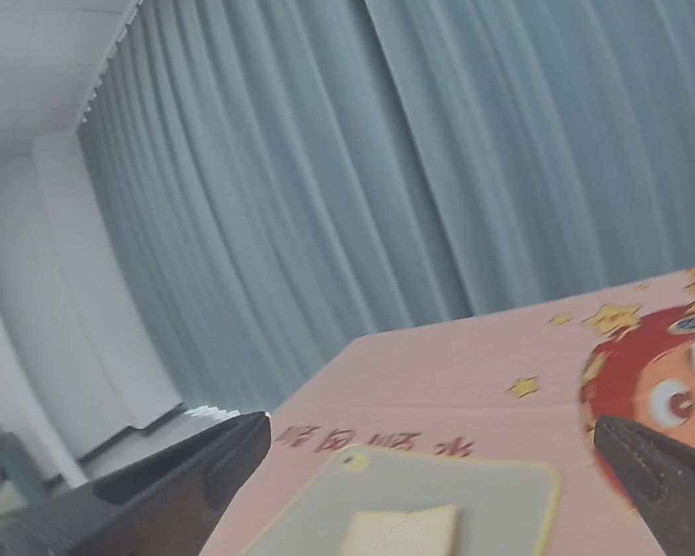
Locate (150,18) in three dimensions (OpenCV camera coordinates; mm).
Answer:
(-1297, -1515, 1715)

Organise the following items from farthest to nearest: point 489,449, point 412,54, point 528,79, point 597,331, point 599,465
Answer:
point 412,54 > point 528,79 > point 597,331 > point 489,449 > point 599,465

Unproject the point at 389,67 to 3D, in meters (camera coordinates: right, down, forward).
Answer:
(0.111, -0.684, 1.011)

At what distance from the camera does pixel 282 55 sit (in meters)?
1.24

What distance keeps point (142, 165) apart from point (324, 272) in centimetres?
160.8

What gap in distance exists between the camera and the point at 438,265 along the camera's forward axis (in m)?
1.13

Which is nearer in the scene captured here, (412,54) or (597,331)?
(597,331)

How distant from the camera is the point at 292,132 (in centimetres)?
131.5

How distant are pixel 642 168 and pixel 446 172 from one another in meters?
0.58

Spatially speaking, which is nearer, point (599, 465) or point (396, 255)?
point (599, 465)

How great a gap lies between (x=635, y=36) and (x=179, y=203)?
2240 millimetres

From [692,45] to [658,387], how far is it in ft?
3.08

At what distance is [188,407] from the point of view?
314.0cm

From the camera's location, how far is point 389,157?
109.0 centimetres

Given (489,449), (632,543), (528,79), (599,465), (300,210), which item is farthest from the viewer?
(300,210)

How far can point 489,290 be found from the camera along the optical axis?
1057 mm

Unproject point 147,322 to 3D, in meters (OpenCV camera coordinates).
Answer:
(-1.775, 0.401, 2.975)

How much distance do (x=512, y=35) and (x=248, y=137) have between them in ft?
3.78

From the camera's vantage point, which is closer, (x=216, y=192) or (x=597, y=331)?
(x=597, y=331)

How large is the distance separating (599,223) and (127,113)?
2.80m

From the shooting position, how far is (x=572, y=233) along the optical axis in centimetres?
86.8

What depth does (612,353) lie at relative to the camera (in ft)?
1.04

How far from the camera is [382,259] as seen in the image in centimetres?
125.4
